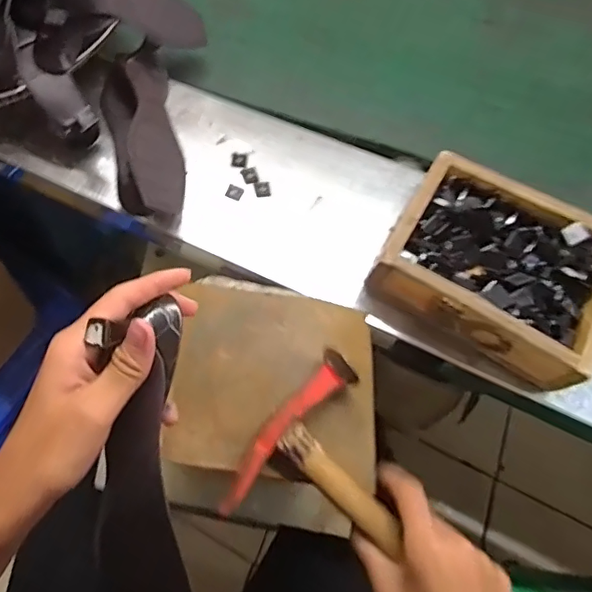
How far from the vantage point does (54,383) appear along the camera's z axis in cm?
28.4

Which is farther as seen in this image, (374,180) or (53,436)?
(374,180)

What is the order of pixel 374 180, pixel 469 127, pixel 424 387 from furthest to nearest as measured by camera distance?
1. pixel 424 387
2. pixel 469 127
3. pixel 374 180

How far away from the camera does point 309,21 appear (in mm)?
695

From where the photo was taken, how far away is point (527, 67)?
700 millimetres

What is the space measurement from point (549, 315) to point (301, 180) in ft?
0.843

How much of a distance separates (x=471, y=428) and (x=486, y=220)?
34.24 inches

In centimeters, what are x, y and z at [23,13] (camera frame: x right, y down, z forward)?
(-29.4, -30.5, 46.9)

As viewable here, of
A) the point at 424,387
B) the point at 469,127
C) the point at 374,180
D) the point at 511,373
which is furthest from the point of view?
the point at 424,387

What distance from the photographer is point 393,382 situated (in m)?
1.069

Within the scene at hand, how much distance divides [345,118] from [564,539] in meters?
1.099

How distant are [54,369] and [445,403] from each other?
87.0 cm

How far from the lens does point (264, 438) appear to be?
0.428 meters

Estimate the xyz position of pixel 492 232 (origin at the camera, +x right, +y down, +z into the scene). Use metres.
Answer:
(0.183, -0.068, 0.551)

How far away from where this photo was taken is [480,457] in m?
1.332

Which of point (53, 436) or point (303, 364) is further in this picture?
point (303, 364)

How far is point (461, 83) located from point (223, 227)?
38.7cm

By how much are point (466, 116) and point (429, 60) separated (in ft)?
0.318

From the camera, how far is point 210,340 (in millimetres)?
466

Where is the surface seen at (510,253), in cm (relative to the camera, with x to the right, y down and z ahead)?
(19.6, -4.7, 54.7)

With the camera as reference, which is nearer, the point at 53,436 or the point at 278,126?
the point at 53,436

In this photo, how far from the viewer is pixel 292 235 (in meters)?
0.570

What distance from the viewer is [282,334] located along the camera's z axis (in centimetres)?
47.4
